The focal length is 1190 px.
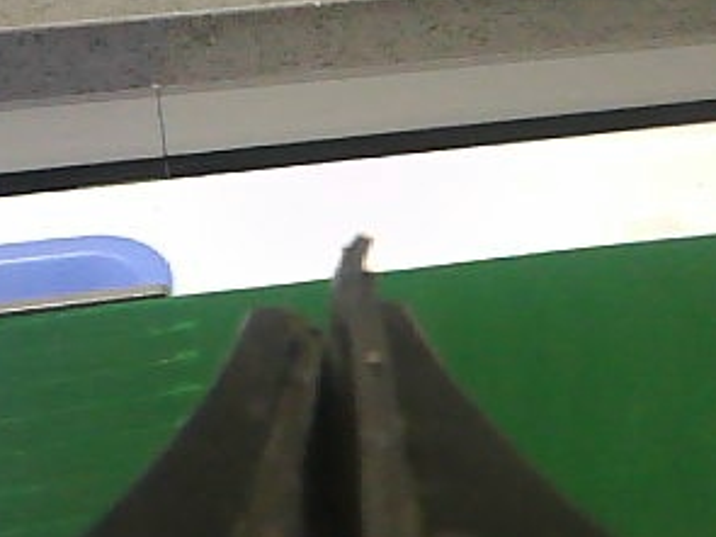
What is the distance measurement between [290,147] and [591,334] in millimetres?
242

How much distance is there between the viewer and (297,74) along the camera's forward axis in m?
0.58

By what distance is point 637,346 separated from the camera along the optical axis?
1.350 feet

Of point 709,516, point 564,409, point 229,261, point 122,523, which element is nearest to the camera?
point 122,523

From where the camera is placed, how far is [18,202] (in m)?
0.59

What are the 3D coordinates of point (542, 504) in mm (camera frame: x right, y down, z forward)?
(12, 15, 83)

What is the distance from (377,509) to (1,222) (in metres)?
0.53

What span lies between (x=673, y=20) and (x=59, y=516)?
0.38 m

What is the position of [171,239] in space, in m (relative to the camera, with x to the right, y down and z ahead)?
(-0.089, -0.014, 0.570)

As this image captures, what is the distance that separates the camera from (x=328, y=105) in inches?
23.50

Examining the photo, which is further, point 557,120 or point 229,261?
point 557,120

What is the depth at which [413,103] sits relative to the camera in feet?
1.98

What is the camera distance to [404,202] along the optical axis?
1.928ft

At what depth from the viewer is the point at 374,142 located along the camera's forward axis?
0.62 meters

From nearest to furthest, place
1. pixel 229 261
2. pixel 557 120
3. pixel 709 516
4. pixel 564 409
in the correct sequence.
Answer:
pixel 709 516, pixel 564 409, pixel 229 261, pixel 557 120

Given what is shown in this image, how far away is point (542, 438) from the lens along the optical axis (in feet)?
1.25

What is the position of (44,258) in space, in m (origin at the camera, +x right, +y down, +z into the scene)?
(-0.134, -0.004, 0.512)

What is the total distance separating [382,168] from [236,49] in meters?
0.10

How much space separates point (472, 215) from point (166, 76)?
16.3 cm

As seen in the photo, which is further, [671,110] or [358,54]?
[671,110]

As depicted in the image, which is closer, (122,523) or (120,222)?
(122,523)

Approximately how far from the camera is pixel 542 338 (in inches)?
16.33
